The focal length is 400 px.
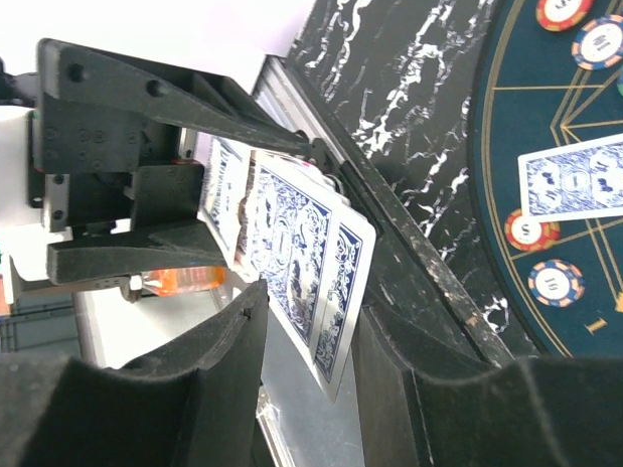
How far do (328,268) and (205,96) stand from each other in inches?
5.43

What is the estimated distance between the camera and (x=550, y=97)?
1.143 ft

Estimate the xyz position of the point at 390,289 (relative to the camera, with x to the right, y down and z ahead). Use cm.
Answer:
(10.5, 7.5, 52.8)

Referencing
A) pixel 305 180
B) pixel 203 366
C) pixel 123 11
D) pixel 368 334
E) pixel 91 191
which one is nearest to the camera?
pixel 203 366

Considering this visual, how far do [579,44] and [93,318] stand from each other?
2.415 m

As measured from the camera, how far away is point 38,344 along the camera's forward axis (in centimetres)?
197.9

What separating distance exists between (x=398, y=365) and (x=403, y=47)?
488 millimetres

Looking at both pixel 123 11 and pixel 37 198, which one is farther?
pixel 123 11

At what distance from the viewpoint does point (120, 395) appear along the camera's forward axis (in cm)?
4.2

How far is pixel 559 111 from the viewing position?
0.344m

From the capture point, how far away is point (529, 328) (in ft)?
1.239

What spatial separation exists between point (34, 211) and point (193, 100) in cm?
10.3

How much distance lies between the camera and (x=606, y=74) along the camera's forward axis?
0.314 m

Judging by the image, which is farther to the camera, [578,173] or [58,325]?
[58,325]

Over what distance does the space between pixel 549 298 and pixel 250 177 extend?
302 millimetres

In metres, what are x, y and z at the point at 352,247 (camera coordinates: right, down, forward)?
(0.013, 0.004, 0.125)

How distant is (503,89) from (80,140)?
0.367 meters

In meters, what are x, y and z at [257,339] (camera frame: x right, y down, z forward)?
(-0.017, 0.033, 0.121)

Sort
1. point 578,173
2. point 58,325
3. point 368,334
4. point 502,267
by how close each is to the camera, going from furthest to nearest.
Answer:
1. point 58,325
2. point 502,267
3. point 578,173
4. point 368,334

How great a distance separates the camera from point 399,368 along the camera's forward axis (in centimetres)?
6.9

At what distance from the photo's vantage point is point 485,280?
0.415 meters

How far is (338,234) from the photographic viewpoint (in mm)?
132

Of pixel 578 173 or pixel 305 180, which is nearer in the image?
pixel 305 180
